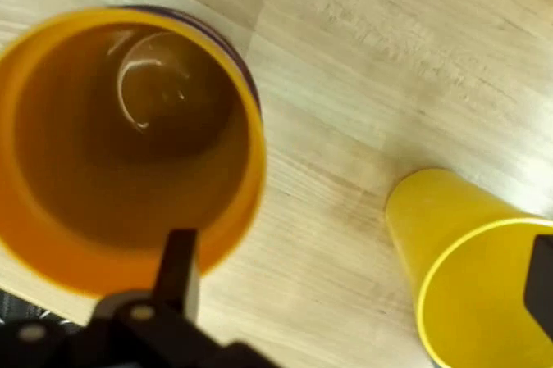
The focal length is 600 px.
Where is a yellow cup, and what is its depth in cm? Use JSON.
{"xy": [463, 235], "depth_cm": 26.7}
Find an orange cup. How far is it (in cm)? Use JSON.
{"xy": [113, 143], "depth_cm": 28.3}
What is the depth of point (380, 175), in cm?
39.1
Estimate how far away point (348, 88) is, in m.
0.37
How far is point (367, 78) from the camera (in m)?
0.37
